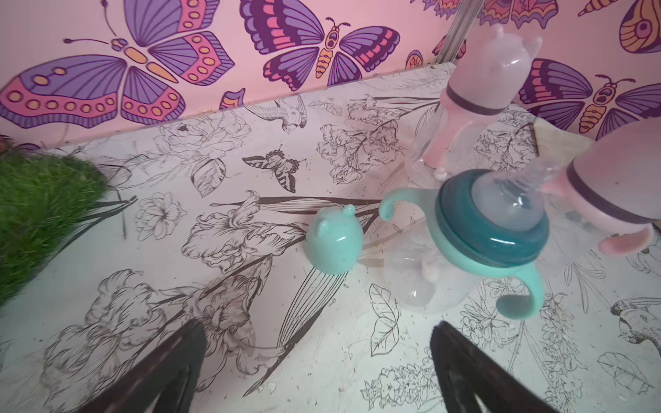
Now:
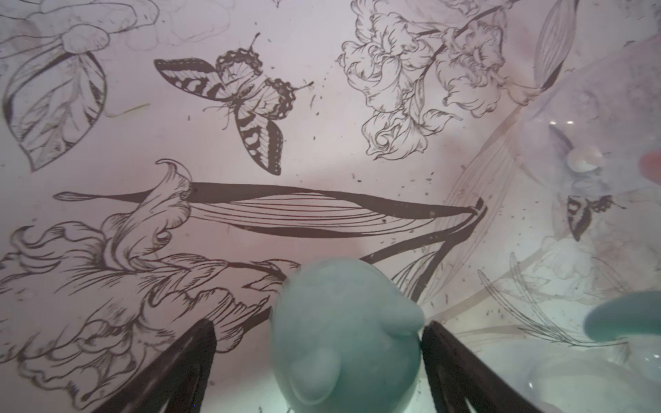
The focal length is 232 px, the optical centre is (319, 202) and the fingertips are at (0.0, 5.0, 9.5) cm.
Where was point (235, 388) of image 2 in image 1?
[283, 268]
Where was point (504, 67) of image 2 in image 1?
[398, 143]
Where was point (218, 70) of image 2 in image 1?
[266, 158]
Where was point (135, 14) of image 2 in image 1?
[234, 144]
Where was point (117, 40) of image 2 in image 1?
[228, 153]
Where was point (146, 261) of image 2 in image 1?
[244, 224]
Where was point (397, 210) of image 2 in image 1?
[349, 202]
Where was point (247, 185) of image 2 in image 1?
[282, 197]
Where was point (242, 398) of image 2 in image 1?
[286, 272]
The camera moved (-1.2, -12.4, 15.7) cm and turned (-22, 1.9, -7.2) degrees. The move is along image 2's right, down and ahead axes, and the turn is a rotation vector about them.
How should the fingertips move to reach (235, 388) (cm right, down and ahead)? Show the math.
Same point in image 1: (283, 268)
Lens distortion: small
Without the rotation = (283, 268) rotated by (22, -1.9, 7.2) degrees = (274, 172)
Disparity in y = 172 - 388 = -216 px
Pixels from centre = 172 - 202 = -30 px
Depth = (focal length * move down - pixels from centre * move ahead) / disparity = (232 * (-12.4) - (-30) * 15.7) / (-216) = (-2876.8 - (-471)) / (-216) = -2405.8 / (-216) = 11.1 cm
Right of the camera ≈ -4.0 cm
Down from the camera ≈ 8.3 cm
From the fingertips = (right, down, depth) - fingertips = (-4.0, 8.3, 11.1) - (0.0, 5.0, 9.5) = (-4.0, 3.3, 1.6) cm
Would the fingertips close on that exact spot? no
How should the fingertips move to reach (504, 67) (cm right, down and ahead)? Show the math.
Same point in image 1: (398, 143)
Lens distortion: small
Without the rotation = (398, 143) rotated by (22, -1.9, 7.2) degrees = (418, 47)
Disparity in x = 418 - 504 = -86 px
Pixels from centre = 418 - 319 = 99 px
Depth = (focal length * move right - pixels from centre * move ahead) / disparity = (232 * (-1.2) - 99 * 15.7) / (-86) = (-278.4 - 1554.3) / (-86) = -1832.7 / (-86) = 21.3 cm
Right of the camera ≈ 17.1 cm
Down from the camera ≈ -11.6 cm
From the fingertips = (right, down, depth) - fingertips = (17.1, -11.6, 21.3) - (0.0, 5.0, 9.5) = (17.1, -16.6, 11.8) cm
Would the fingertips close on that exact spot? no
